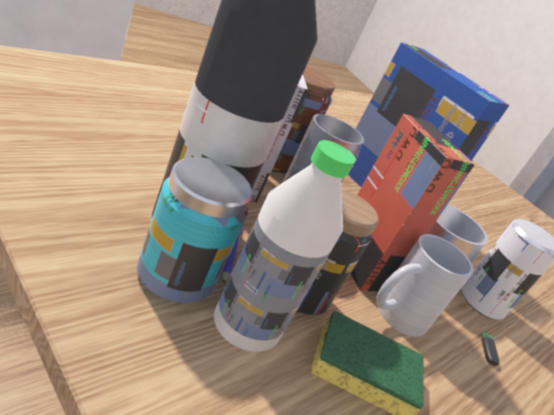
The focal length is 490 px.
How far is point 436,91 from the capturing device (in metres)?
0.67

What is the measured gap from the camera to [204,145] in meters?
0.45

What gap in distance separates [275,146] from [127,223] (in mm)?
189

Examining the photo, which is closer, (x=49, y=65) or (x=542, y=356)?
(x=542, y=356)

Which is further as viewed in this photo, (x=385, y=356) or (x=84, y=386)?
(x=385, y=356)

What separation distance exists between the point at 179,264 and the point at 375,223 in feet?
0.57

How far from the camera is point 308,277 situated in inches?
15.37

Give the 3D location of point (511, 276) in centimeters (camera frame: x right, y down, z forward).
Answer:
(28.4, 8.4, 57.9)

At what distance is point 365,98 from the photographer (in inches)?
48.37

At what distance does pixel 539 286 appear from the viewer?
749 millimetres

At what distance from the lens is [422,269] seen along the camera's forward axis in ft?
1.61

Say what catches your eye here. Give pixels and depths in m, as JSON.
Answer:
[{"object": "plug", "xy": [490, 349], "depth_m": 0.546}, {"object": "can", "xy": [510, 269], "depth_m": 0.577}, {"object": "jar", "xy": [193, 229], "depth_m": 0.392}, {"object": "box", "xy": [407, 195], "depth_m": 0.507}]

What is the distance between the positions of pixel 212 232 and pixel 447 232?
308 millimetres

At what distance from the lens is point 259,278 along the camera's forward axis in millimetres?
389

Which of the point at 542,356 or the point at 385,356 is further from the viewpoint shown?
the point at 542,356

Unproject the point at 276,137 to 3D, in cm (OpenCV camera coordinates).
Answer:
(0.0, -8.1, 57.4)

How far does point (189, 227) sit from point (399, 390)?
8.95 inches

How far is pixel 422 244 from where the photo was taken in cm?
53.2
